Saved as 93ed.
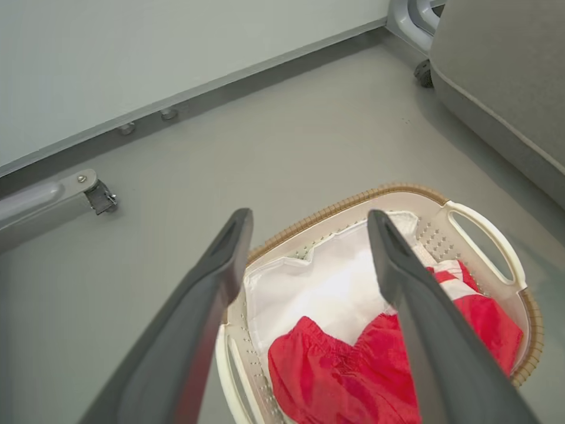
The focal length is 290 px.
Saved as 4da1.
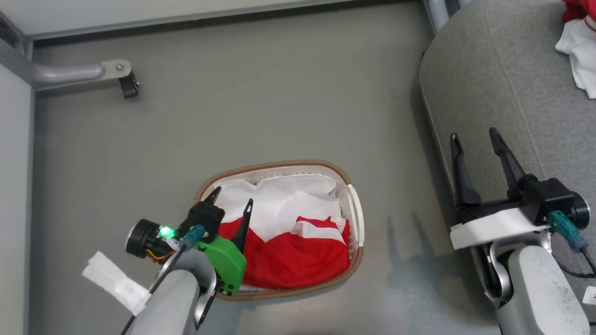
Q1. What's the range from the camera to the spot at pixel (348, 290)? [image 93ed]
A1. 38.6cm

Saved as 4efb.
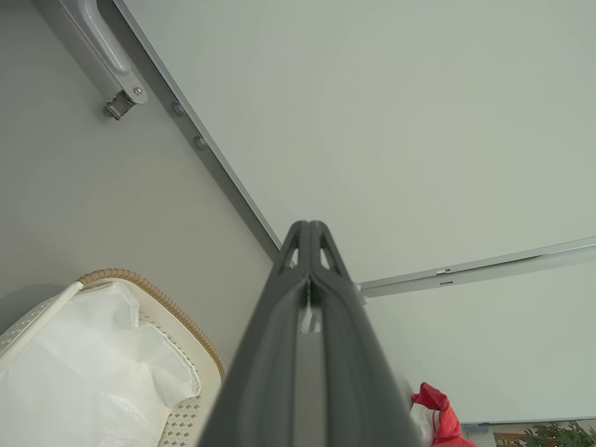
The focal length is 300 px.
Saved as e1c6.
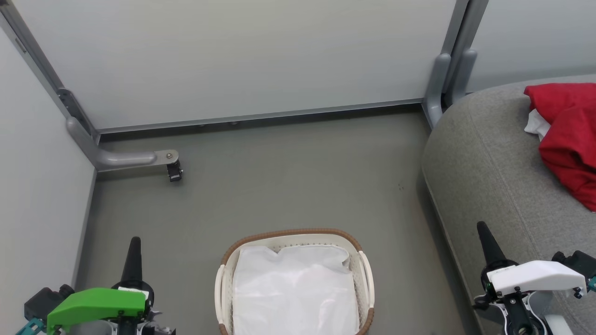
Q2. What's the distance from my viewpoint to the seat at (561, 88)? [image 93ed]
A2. 31.8cm

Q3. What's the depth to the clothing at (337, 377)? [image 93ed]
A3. 25.4cm

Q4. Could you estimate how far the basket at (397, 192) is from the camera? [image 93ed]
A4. 34.7cm

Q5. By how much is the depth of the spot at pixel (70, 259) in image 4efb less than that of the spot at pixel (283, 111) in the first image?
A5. 19.4cm

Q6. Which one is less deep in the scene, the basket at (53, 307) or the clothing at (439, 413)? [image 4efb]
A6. the basket

